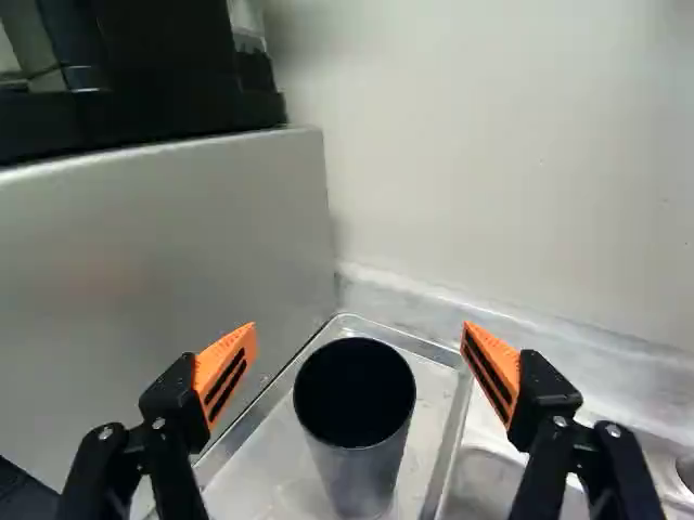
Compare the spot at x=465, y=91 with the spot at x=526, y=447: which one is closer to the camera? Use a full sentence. Comparing the spot at x=465, y=91 with the spot at x=526, y=447, the nearer to the camera is the spot at x=526, y=447.
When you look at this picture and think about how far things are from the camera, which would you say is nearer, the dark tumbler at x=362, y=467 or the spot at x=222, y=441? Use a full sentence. Between the dark tumbler at x=362, y=467 and the spot at x=222, y=441, the one closer to the camera is the dark tumbler at x=362, y=467.
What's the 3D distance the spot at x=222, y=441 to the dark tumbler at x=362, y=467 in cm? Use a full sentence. A straight line from the spot at x=222, y=441 to the dark tumbler at x=362, y=467 would be 20.8cm long.
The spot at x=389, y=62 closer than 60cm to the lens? Yep.
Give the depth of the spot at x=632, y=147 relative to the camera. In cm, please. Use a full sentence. Seen from the camera, the spot at x=632, y=147 lies at a depth of 23.8cm.
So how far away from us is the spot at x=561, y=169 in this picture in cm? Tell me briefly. Measured from the camera, the spot at x=561, y=169 is 27.3cm away.
